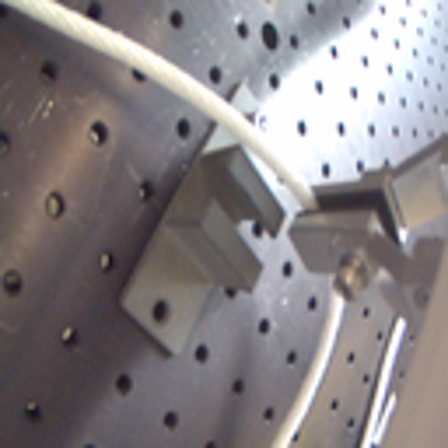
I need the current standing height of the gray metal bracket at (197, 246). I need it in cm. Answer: Its top is 2.8cm up.
